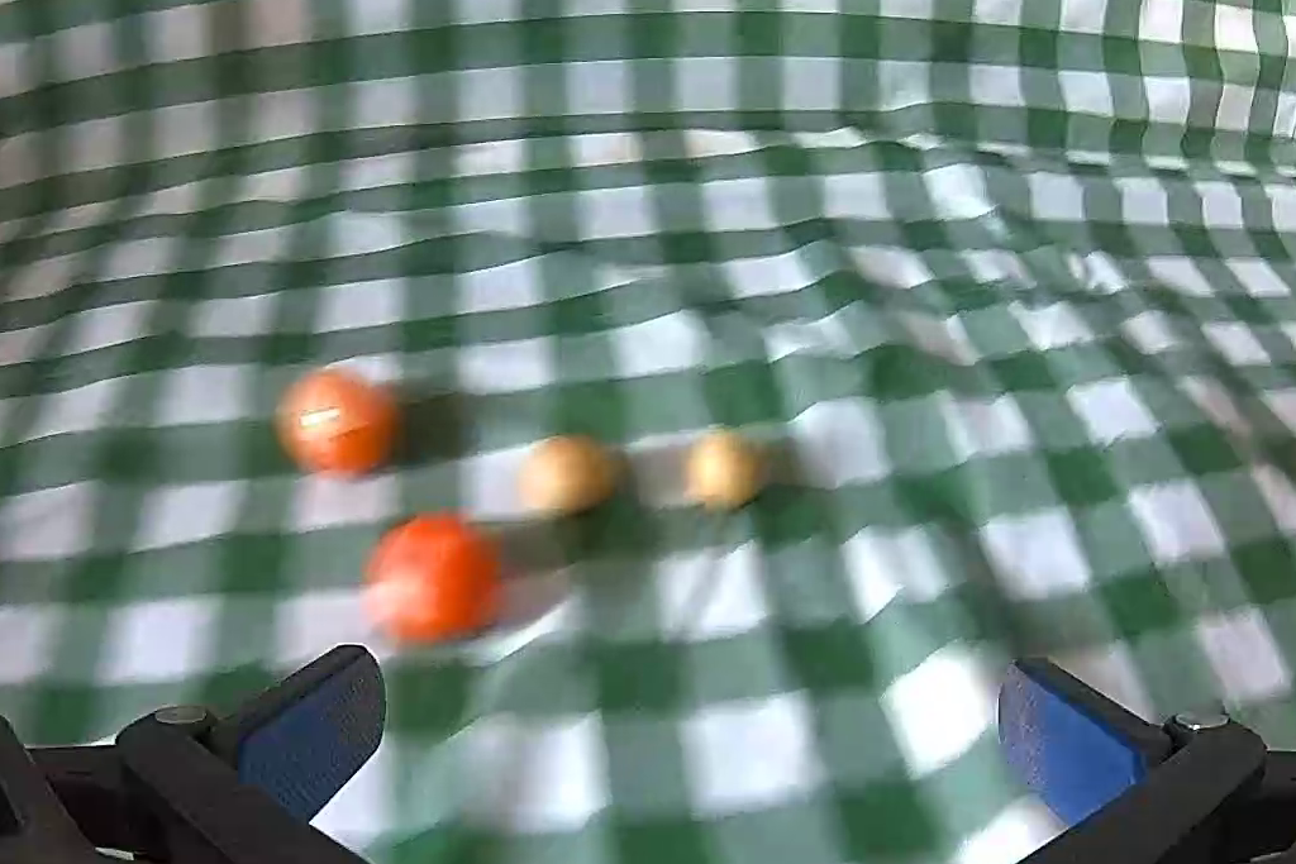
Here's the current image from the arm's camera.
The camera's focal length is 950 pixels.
The estimated width of the tan round fruit at (566, 477) is 3.1 centimetres.
The z-distance from the camera to the checked cloth is 52.0 centimetres.
The Euclidean distance from the checked cloth at (981, 49) to the tan round fruit at (566, 477) measures 39.3 centimetres.
